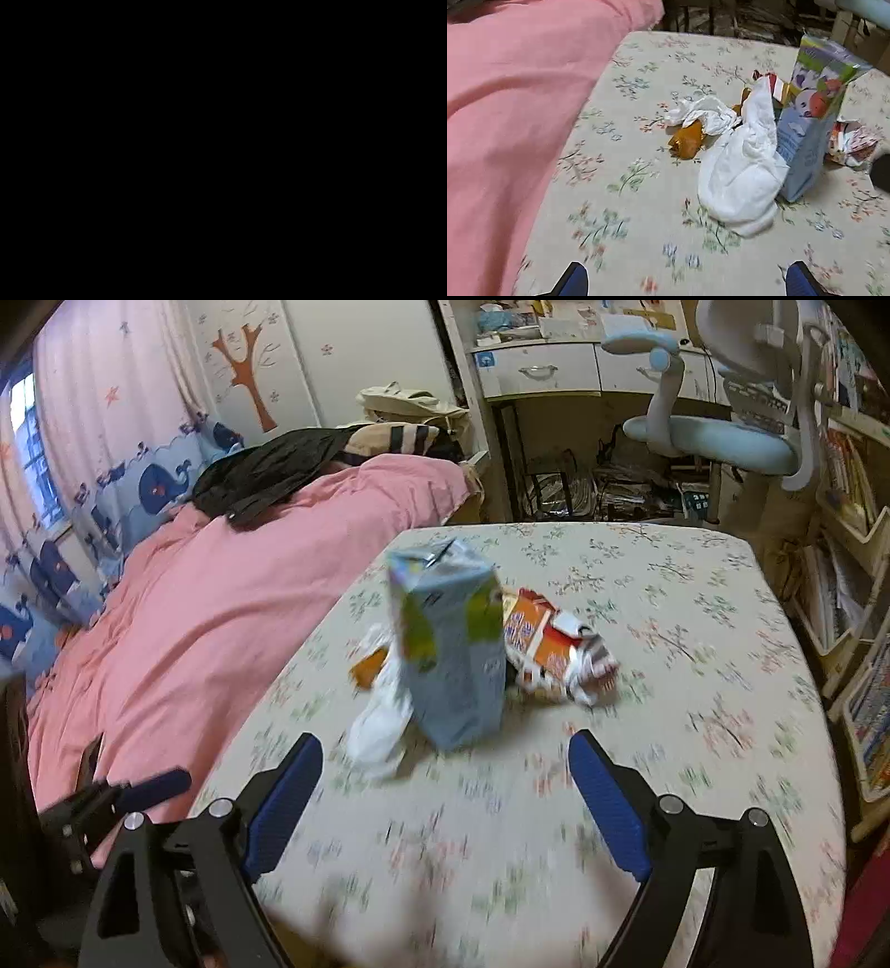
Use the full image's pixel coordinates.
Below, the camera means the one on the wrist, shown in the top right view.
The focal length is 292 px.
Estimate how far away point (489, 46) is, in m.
0.28
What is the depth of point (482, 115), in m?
0.21
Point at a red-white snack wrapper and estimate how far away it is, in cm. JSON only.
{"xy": [850, 141], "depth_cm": 27.0}
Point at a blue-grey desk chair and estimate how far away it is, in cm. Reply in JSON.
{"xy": [878, 10], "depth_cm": 52.4}
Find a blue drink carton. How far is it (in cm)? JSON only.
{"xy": [810, 117], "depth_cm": 18.0}
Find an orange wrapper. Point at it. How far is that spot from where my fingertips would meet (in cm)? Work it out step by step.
Where the fingertips would meet: at (684, 264), depth: about 13.1 cm
Orange wrapper: at (687, 141), depth: about 25.2 cm
Forward = object depth - fingertip depth = 25.2 - 13.1 = 12.1 cm
Right of the fingertips: about 0.2 cm
Down from the fingertips: about -7.5 cm
Straight-line distance = sqrt(forward^2 + right^2 + down^2) = sqrt(12.1^2 + 0.2^2 + (-7.5)^2) = 14.2 cm
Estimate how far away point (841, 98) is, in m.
0.17
